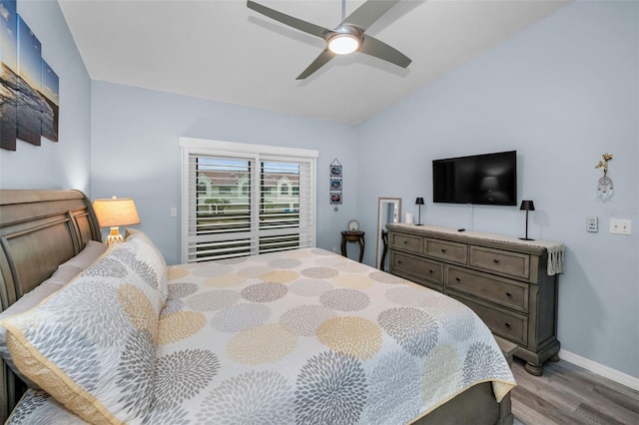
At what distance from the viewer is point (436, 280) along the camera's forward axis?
290 cm

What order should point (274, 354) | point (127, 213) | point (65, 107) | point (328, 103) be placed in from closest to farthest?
point (274, 354) → point (65, 107) → point (127, 213) → point (328, 103)

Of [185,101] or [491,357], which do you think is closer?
[491,357]

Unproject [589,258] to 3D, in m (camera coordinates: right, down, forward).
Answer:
(2.20, 0.38, 2.15)

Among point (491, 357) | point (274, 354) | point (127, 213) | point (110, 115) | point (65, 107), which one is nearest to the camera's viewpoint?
point (274, 354)

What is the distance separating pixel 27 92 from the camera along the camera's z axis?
129cm

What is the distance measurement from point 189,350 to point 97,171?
2828 mm

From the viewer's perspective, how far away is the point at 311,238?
4324 millimetres

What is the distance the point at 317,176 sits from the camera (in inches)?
172

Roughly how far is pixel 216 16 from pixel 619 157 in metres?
3.36

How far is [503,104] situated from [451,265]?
5.69 feet

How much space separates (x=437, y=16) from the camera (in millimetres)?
2314

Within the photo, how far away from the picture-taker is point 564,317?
228 centimetres

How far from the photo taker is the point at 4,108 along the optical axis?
1.08m

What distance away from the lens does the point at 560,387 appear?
1.95m

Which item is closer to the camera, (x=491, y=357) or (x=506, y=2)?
(x=491, y=357)

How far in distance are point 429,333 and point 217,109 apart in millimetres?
3521

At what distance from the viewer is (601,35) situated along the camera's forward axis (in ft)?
6.79

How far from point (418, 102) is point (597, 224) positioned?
7.70ft

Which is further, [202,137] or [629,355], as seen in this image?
[202,137]

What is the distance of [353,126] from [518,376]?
13.1 ft

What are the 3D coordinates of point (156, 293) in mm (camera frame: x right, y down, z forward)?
(-796, 397, 1287)

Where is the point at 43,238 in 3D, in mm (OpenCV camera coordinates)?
(-1237, 119, 1183)
